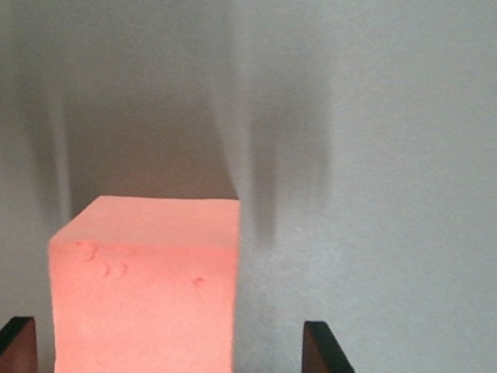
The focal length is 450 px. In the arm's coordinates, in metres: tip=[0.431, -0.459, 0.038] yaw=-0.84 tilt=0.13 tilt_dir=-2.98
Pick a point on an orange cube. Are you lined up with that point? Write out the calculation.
Orange cube: pixel (145, 299)
Going straight down, the gripper lands at: (170, 344)
Offset right in the picture ≈ -0.005 m
Offset up in the picture ≈ 0.025 m
Picture right, in the arm's axes = (cos(yaw), sin(yaw)) = (cos(-0.84), sin(-0.84)) = (0.667, -0.745)
Picture up, in the arm's axes = (-sin(yaw), cos(yaw)) = (0.745, 0.667)
Move = offset right × picture right + offset up × picture up = -0.005 × (0.667, -0.745) + 0.025 × (0.745, 0.667) = (0.015, 0.020) m
New position = tip + move = (0.431, -0.459) + (0.015, 0.020) = (0.446, -0.439) m
Distance to move = √(0.015² + 0.020²) = 0.025 m
Lined up (within 0.02 m)? 0.025 ≥ 0.02, so no
